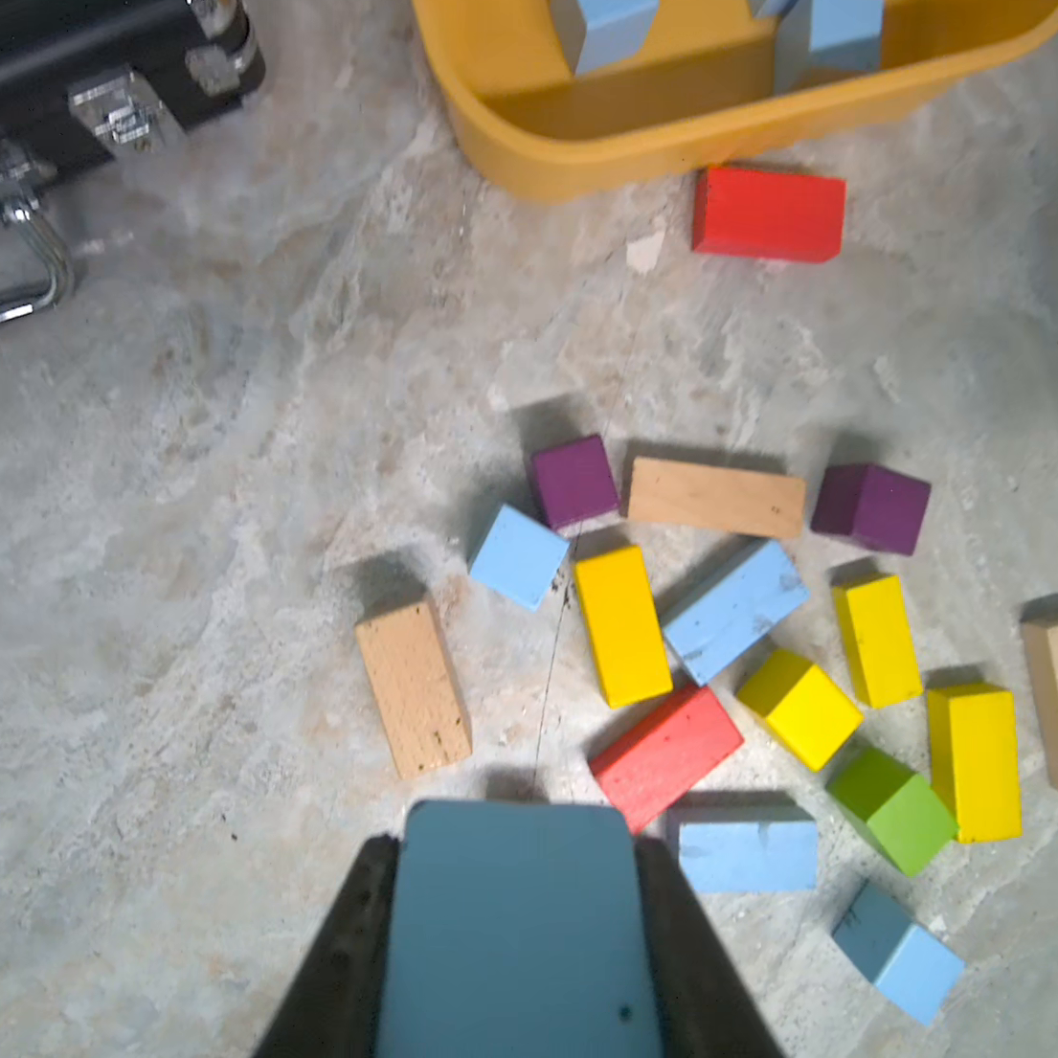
Prompt: I'm about to grab the blue block at pixel <904, 959>. How wide is it? Round it.
Response: 1 in

